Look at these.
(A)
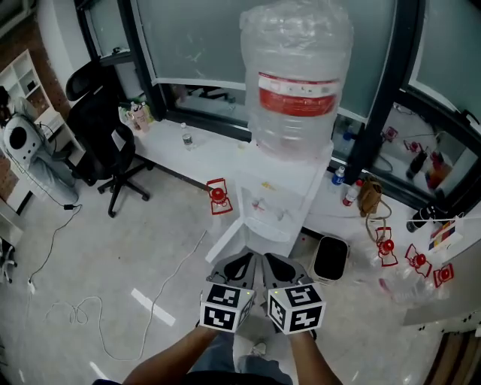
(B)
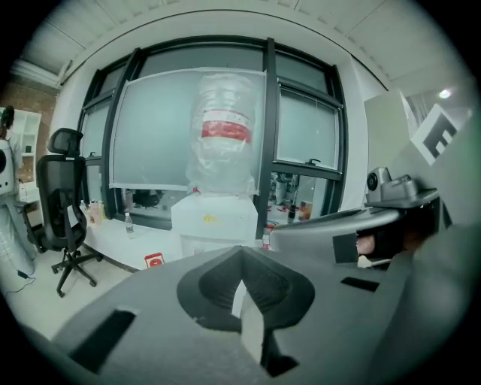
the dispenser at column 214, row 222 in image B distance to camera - 14.0 in.
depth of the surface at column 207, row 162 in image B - 14.1 in.
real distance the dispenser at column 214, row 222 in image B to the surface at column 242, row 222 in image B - 3.6 in.
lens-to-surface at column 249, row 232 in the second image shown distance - 14.6 in.
